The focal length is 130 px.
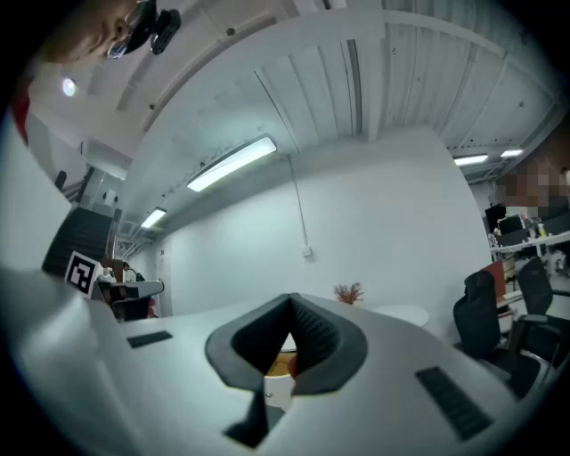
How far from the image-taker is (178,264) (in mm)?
2172

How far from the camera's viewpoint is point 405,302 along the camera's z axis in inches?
33.43

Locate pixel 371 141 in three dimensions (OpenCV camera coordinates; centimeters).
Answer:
(99.6, -102.6, 132.5)

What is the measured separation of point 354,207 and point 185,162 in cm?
216.0

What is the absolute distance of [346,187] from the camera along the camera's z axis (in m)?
1.32

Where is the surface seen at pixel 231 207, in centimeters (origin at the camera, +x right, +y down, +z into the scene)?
(-88.5, -26.2, 191.2)

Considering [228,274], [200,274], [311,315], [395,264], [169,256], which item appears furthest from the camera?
[169,256]

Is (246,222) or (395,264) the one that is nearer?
(395,264)

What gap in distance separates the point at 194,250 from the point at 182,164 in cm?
142.3

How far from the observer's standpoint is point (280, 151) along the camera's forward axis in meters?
1.65

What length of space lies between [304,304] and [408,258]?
1.35m

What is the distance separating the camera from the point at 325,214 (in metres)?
1.34

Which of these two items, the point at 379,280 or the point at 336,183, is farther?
the point at 336,183

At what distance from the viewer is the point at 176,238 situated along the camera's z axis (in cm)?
241.7

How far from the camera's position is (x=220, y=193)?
6.975ft

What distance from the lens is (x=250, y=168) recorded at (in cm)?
186.0

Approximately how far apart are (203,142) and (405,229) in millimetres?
2319

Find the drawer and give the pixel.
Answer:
(278,362)
